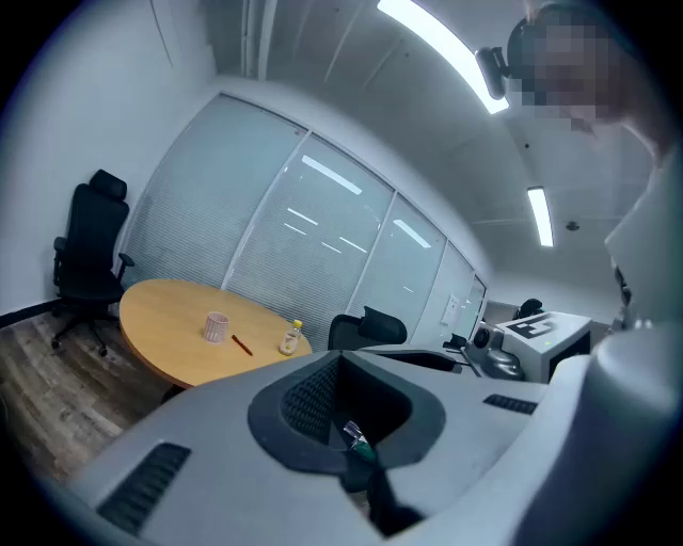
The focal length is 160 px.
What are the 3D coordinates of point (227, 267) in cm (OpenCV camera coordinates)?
(-89.6, -5.0, 112.8)

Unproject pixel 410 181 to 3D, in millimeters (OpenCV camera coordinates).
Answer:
(841, -1113, 1712)

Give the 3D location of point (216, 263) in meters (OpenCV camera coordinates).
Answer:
(-0.983, -0.075, 1.087)

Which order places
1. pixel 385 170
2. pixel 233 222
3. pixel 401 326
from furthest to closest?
pixel 385 170 > pixel 233 222 > pixel 401 326

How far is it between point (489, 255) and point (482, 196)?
4.043 ft

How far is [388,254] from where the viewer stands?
1.66 m

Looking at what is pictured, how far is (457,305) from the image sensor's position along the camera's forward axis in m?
2.30

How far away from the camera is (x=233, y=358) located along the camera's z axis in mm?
468

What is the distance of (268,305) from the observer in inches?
50.31

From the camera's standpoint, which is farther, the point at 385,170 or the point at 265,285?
the point at 385,170

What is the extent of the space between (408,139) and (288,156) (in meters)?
1.59

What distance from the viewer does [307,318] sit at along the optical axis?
141.3cm

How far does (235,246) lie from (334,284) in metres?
0.90

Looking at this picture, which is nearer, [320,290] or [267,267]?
[267,267]

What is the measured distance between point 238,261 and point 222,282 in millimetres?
210

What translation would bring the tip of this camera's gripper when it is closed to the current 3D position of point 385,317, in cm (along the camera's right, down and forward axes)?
(24.1, 19.1, 74.9)

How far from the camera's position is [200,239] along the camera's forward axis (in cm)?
101.5

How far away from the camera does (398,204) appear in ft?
5.45

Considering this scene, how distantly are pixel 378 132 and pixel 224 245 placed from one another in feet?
6.62

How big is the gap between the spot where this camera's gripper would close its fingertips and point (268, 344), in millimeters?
734

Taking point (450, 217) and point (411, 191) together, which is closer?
point (411, 191)

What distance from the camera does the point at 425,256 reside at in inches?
74.06

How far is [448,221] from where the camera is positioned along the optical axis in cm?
201.6

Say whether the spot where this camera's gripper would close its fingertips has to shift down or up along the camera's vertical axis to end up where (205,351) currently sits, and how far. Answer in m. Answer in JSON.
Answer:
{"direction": "down", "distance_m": 0.210}

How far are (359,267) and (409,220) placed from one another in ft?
2.79

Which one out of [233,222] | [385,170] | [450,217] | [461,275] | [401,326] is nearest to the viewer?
[401,326]

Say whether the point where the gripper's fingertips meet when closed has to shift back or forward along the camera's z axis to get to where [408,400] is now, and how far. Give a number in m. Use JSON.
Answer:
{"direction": "back", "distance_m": 0.056}
